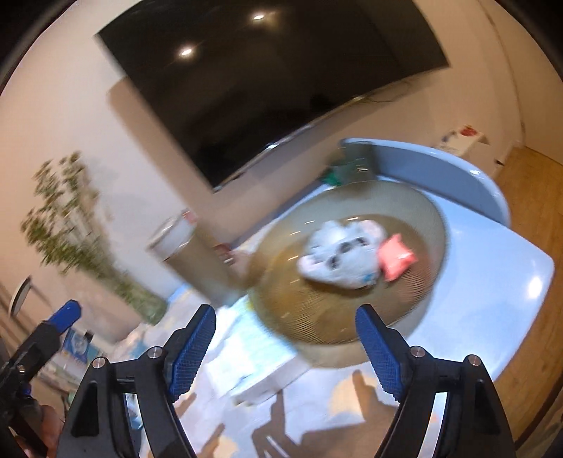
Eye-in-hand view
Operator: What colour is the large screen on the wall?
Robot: The large screen is black.
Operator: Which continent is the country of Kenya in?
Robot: Kenya is in Africa.
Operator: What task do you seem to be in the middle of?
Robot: Possibly tidying or sorting tabletop items
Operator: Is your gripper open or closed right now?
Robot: My gripper is open, with a wide gap between its fingers.
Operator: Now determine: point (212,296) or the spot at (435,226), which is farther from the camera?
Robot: point (212,296)
